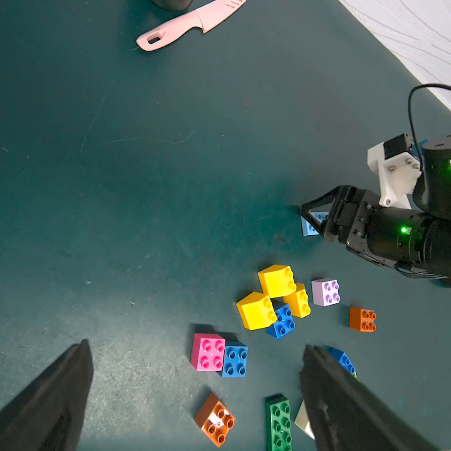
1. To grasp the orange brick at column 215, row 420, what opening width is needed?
I'd say 1.6 in.
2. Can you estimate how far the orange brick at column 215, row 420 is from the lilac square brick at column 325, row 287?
Approximately 8.5 in.
